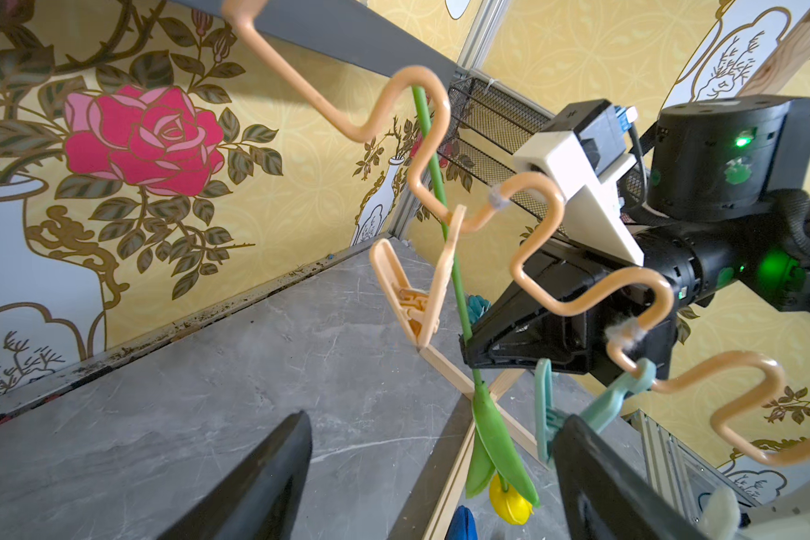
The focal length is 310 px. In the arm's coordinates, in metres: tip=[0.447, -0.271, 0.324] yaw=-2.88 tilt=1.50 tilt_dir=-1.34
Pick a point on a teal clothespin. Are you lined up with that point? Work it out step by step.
Teal clothespin: at (545, 419)
Going straight down, the gripper lands: below the image
Gap right in the image ≈ 0.056 m
Gap up in the image ≈ 0.021 m
Image right, in the arm's axes = (cos(yaw), sin(yaw)) = (cos(-2.88), sin(-2.88)) = (-0.966, -0.259)
Image up, in the arm's axes = (-sin(yaw), cos(yaw)) = (0.259, -0.966)
Move = gap right × image right + gap up × image up = 0.056 × (-0.966, -0.259) + 0.021 × (0.259, -0.966) = (-0.049, -0.035) m
Target = tip + move = (0.447, -0.271) + (-0.049, -0.035) = (0.398, -0.306) m
Length of the move = √((-0.049)² + (-0.035)²) = 0.060 m
Lined up (within 0.02 m)? 0.060 ≥ 0.02, so no
